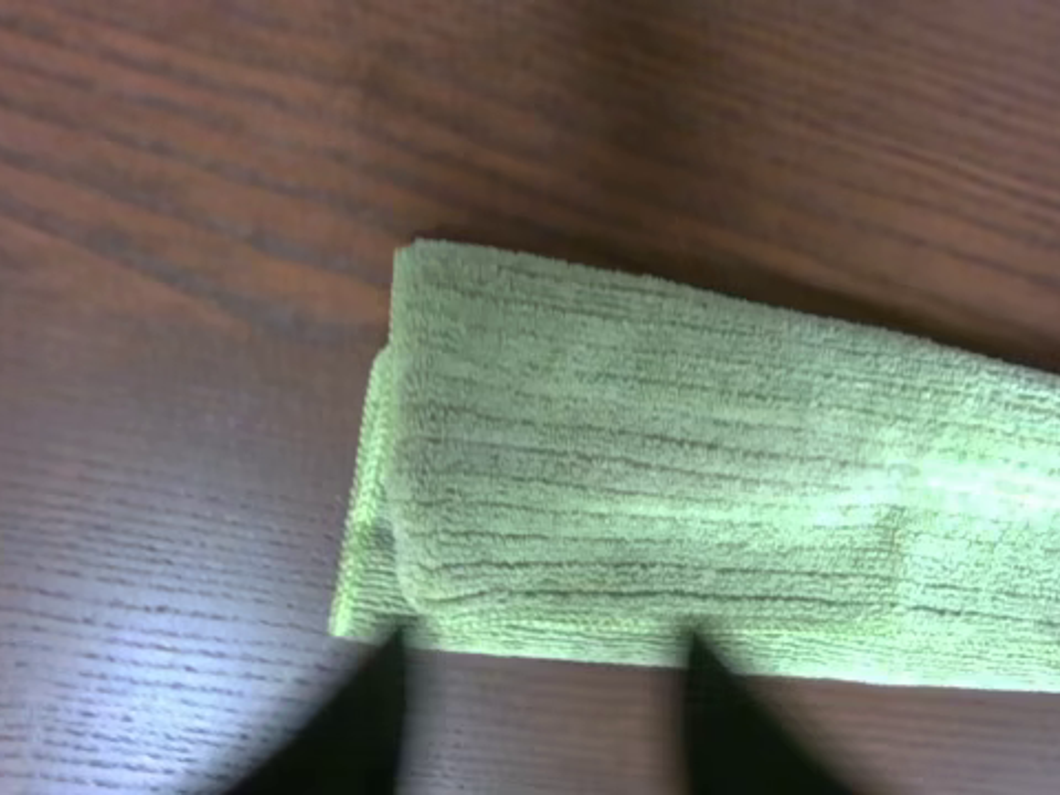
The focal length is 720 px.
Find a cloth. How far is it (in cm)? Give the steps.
Pixel: (663, 453)
Edge pixels: (784, 674), (827, 319)
Size in the image = √((827 − 784)² + (674 − 319)²) = 358 px
Physical size ≈ 10.9 cm
Distance from the camera = focal length × physical size ÷ size in the image = 720 × 10.9 ÷ 358 = 21.9 cm
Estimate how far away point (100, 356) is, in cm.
18.1
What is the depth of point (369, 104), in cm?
19.3
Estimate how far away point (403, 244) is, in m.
0.195
